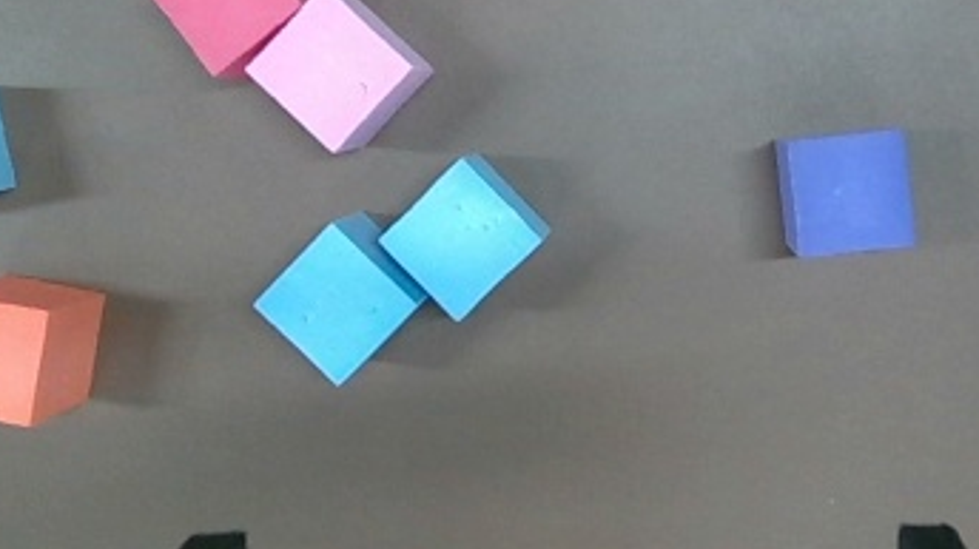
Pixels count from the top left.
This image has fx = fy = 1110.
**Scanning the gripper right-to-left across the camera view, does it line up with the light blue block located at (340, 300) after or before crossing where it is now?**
after

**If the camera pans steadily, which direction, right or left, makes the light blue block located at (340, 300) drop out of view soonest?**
right

